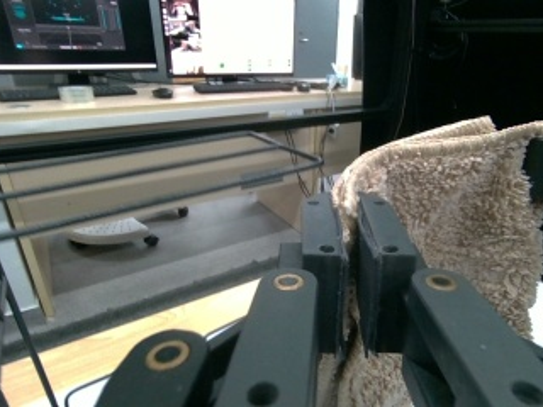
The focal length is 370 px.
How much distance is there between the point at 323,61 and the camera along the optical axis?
9.540 ft

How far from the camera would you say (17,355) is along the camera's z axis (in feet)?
4.122

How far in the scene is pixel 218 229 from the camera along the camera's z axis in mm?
2004

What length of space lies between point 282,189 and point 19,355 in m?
1.288

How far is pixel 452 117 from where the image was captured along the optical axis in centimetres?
144.5

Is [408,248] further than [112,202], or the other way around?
[112,202]

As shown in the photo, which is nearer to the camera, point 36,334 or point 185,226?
point 36,334

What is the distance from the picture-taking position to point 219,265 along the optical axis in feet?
5.605

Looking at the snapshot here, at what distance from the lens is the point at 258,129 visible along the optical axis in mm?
1199

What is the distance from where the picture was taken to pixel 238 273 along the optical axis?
164.5 centimetres

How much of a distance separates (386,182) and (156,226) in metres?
2.037

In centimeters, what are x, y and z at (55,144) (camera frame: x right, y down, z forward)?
(-52.5, -14.3, 94.8)

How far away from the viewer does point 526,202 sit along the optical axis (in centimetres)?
13.7

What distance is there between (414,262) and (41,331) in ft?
5.189

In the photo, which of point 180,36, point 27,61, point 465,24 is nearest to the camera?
point 465,24

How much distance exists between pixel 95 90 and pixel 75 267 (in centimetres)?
77.9

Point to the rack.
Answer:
[116,182]

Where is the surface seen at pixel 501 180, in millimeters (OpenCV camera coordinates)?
(90, -9, 136)
